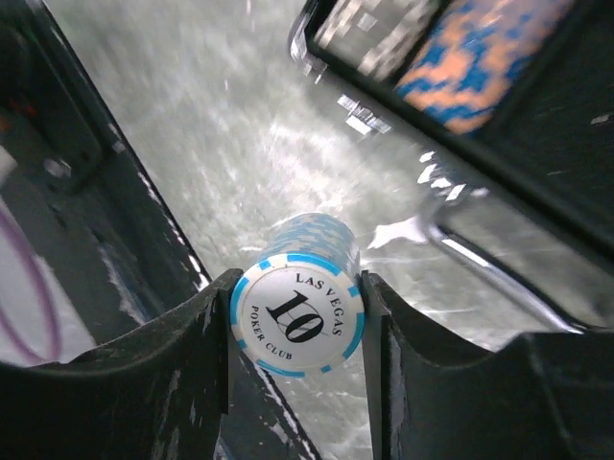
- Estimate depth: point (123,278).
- About 29.6 centimetres.
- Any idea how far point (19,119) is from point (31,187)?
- That's roughly 5.0 centimetres.
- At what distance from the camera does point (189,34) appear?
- Its depth is about 24.9 centimetres.
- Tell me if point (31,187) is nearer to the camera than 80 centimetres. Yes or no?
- yes
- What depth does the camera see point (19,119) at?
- About 29.6 centimetres.
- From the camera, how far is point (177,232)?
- About 27.6 centimetres.
